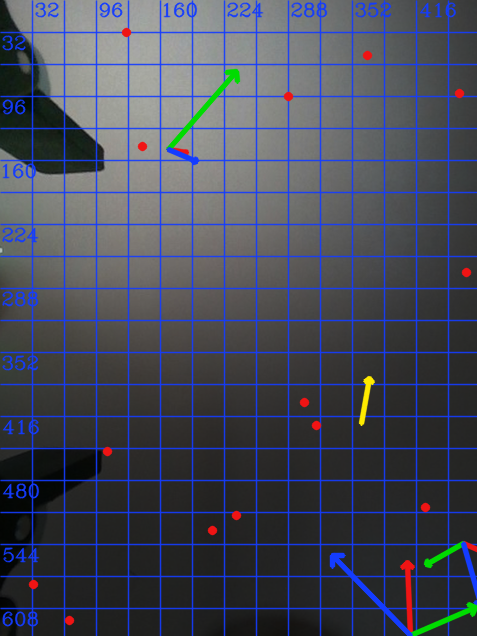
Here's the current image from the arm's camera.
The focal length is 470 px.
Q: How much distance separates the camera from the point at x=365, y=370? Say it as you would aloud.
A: twenty-three inches
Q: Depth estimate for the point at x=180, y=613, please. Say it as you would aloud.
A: twenty-four inches
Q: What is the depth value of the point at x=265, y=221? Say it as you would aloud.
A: twenty-five inches
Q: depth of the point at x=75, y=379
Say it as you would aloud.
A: twenty-seven inches
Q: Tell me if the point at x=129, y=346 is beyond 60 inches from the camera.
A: nope
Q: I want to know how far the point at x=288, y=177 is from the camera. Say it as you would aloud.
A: twenty-five inches
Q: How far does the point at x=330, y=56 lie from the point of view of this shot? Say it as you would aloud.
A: twenty-five inches
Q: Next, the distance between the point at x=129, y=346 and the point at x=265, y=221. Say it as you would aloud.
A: ten inches
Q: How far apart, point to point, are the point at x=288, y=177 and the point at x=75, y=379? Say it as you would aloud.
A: sixteen inches
